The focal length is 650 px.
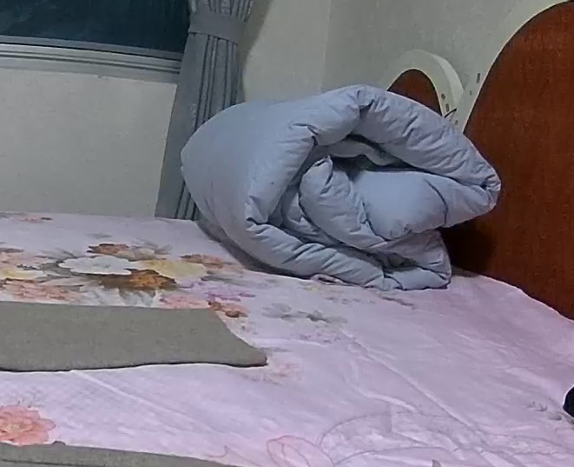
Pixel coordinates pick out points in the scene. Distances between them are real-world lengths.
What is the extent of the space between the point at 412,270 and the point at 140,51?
1.201 metres

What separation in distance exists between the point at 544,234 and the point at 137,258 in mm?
709

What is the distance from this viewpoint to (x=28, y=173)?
5.860 ft

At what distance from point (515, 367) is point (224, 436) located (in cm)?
48.3

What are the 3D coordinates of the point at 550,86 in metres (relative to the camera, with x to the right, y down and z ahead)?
(0.490, -0.283, 1.108)

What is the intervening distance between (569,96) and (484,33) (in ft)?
1.218

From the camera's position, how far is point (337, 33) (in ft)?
6.741

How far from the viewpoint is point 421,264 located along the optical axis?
1173mm

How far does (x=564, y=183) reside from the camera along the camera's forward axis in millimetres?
1064

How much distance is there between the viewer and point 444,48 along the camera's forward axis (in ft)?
4.960

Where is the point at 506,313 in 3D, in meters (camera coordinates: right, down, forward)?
(0.374, 0.120, 1.044)

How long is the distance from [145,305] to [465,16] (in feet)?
3.565

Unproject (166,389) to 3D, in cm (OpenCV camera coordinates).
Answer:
(-9.9, 12.8, 51.8)

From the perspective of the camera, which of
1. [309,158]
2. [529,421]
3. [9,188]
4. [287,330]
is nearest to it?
[529,421]

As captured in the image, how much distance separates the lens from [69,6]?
6.061 ft

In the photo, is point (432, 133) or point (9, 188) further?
point (9, 188)

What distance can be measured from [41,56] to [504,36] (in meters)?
1.305

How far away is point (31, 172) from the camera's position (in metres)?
1.792

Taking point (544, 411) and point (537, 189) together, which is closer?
point (544, 411)

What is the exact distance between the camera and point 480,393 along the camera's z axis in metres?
0.666

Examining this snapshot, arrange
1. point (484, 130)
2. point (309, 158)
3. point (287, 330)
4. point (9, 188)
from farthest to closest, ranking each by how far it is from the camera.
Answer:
point (9, 188)
point (484, 130)
point (309, 158)
point (287, 330)

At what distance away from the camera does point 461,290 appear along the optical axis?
46.26 inches

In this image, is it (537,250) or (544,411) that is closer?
(544,411)
